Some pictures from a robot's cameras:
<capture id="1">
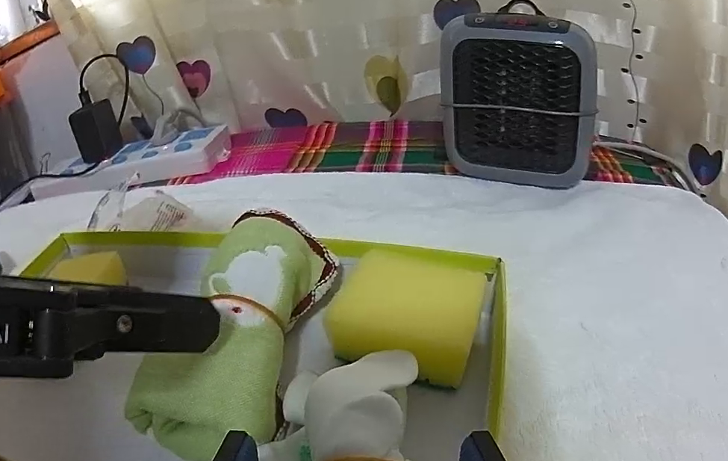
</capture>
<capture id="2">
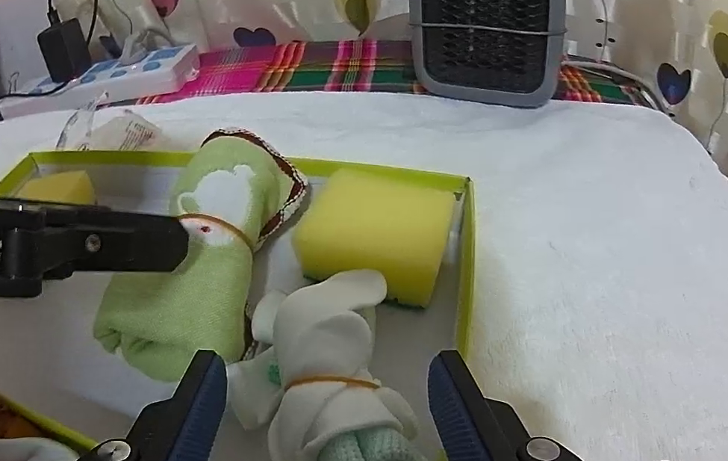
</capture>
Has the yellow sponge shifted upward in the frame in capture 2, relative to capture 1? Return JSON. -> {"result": "yes"}
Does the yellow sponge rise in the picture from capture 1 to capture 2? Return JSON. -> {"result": "yes"}
